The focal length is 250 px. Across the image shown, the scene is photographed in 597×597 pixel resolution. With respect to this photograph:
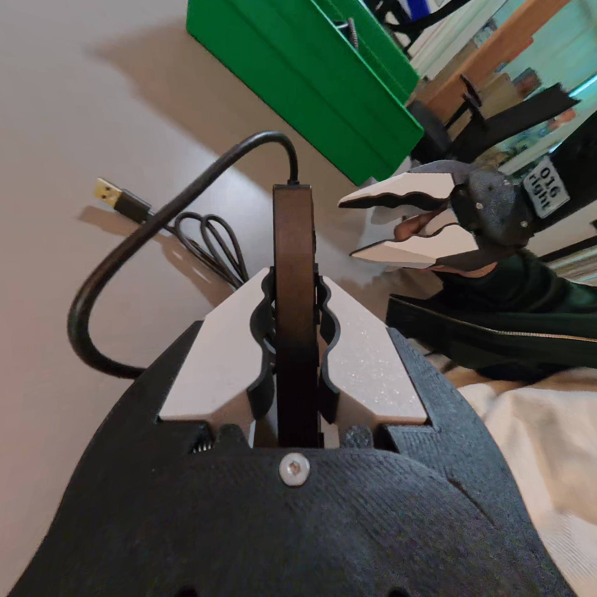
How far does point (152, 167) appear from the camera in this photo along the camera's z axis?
19.1 cm

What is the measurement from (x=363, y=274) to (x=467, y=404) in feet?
0.780

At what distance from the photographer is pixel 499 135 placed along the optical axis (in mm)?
1391

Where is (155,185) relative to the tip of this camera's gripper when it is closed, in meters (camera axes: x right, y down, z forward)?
(-0.107, -0.071, 0.035)

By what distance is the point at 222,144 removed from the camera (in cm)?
24.3

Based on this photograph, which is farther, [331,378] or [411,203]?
[411,203]

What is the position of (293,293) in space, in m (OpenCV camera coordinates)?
(-0.003, -0.002, 0.126)

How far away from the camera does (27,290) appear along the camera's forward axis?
12.6 cm

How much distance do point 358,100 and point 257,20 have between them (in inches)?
4.89

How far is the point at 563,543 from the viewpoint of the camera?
18.8 cm

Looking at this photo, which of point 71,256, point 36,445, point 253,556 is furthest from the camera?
point 71,256

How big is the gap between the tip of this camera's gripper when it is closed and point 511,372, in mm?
317

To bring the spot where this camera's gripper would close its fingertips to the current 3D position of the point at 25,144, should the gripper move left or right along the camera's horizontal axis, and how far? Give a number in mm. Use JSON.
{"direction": "left", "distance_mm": 163}

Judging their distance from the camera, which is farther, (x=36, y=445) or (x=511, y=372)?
(x=511, y=372)

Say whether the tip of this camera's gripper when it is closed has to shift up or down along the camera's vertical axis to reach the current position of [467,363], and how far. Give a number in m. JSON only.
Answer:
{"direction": "down", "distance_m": 0.098}

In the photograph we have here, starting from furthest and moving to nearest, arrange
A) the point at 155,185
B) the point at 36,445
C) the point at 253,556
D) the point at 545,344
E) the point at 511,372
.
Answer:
the point at 511,372
the point at 545,344
the point at 155,185
the point at 36,445
the point at 253,556

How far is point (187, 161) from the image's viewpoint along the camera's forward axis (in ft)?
0.695

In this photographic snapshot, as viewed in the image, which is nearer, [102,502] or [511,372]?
[102,502]

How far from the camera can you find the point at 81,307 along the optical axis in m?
0.071

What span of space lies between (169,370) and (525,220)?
283mm

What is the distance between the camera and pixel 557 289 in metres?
0.319

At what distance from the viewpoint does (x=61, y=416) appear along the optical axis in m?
0.117

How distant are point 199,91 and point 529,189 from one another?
0.319 meters

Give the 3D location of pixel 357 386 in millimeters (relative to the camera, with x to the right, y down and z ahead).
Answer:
(17, 25, 71)

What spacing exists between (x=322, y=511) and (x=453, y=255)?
206mm

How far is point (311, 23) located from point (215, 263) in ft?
0.827

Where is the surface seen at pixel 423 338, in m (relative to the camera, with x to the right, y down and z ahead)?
(0.172, 0.055, 0.345)
